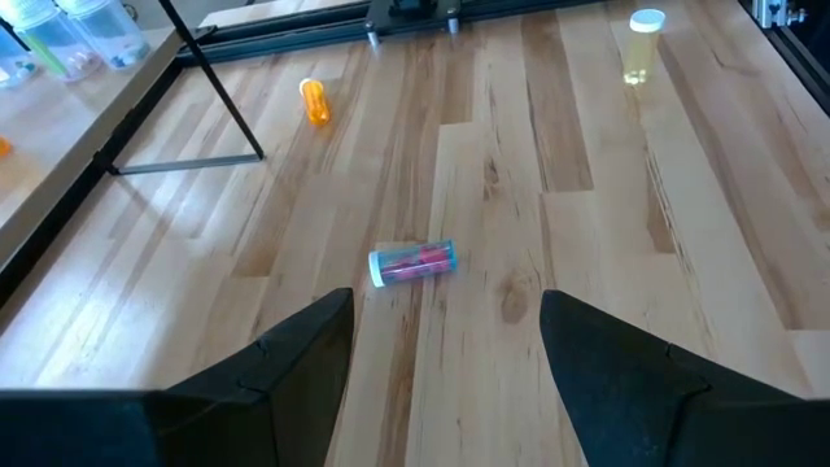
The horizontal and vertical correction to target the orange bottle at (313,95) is 131 mm left and 44 mm up.
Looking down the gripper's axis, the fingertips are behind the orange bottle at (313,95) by 407 mm.
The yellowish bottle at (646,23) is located 378 mm from the end effector's fingertips.
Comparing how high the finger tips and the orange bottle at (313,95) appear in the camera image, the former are lower.
